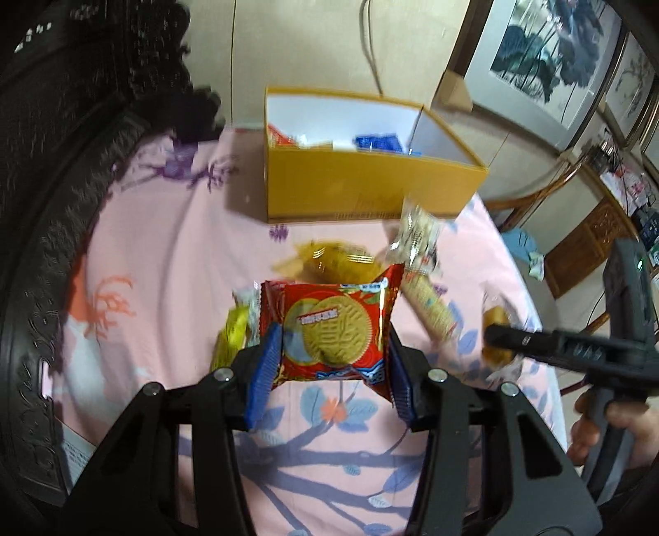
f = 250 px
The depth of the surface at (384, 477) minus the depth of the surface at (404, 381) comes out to 10.8 cm.
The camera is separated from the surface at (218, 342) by 23.9 cm.
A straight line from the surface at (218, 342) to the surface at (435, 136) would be 50.0 cm long.
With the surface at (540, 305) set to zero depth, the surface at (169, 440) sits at -61.6 cm.
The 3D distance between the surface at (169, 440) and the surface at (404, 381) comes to 7.7 cm.
